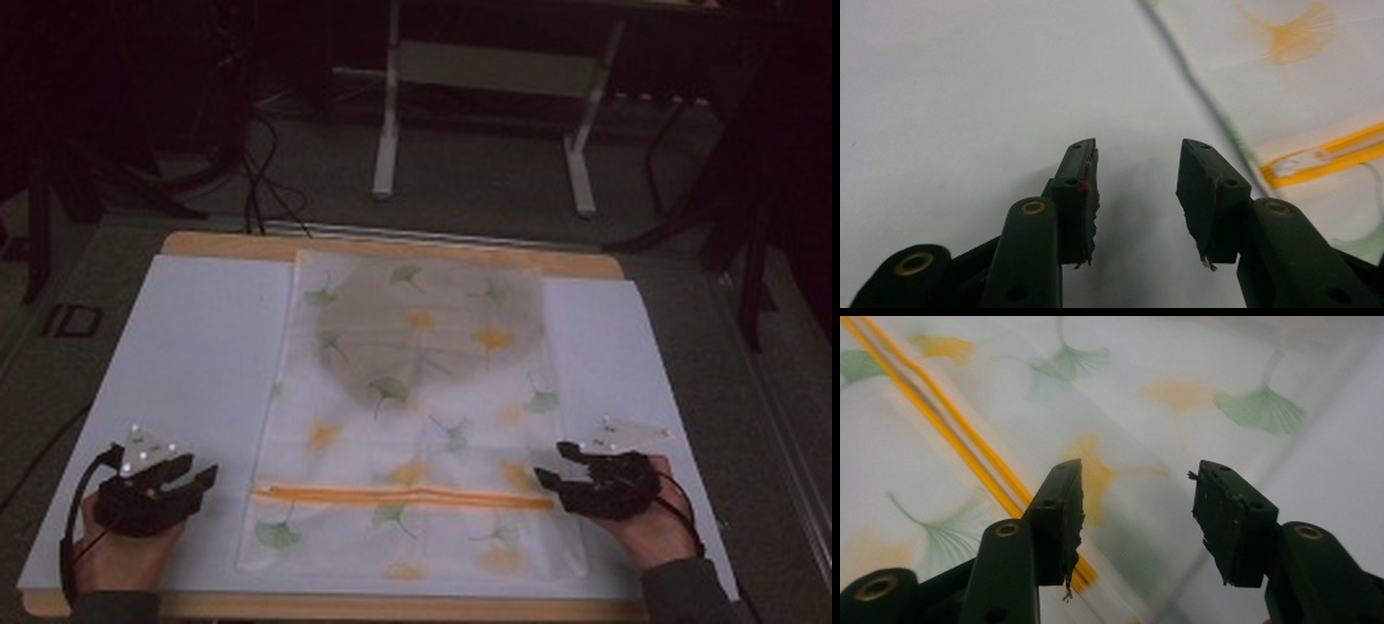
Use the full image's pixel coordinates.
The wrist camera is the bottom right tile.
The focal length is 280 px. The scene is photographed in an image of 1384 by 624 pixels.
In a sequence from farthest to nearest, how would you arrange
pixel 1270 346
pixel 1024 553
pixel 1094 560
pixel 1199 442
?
pixel 1270 346 → pixel 1199 442 → pixel 1094 560 → pixel 1024 553

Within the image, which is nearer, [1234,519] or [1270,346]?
[1234,519]

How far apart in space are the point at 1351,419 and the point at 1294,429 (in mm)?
45

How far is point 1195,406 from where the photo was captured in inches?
7.55

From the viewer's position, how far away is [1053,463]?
0.17m

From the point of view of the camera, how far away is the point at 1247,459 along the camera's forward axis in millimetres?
175

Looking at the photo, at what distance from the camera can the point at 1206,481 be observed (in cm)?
9.4

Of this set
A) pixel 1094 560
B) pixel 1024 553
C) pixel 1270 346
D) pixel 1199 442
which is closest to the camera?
pixel 1024 553

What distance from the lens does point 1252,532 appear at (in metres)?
0.07

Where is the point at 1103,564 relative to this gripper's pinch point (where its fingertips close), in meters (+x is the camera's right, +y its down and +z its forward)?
(-0.013, 0.042, 0.030)

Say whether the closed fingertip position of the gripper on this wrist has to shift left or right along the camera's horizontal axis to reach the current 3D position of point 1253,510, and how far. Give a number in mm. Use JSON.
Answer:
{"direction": "right", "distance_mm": 27}

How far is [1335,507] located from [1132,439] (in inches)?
5.00

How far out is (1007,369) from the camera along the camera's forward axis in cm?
20.0

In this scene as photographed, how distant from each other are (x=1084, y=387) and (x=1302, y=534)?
0.16 m

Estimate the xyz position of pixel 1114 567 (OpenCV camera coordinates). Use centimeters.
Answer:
(0.2, 4.9, 14.2)

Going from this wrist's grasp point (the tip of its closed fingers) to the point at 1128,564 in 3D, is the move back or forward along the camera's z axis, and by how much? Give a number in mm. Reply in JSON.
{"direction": "forward", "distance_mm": 30}

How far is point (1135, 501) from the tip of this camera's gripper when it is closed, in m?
0.05

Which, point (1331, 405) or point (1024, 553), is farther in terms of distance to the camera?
point (1331, 405)

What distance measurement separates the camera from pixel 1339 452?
0.18 metres

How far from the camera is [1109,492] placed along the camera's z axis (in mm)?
160

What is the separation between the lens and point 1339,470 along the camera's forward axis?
0.17 m

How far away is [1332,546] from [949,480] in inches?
6.82

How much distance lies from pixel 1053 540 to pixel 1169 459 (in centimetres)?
11.3

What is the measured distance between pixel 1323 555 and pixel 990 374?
209 mm

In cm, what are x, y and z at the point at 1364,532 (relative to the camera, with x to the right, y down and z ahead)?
(14.3, 3.5, 15.7)

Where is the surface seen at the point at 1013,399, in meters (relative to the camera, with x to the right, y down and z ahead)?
(-0.066, -0.047, 0.187)

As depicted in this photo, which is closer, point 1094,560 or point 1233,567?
point 1233,567
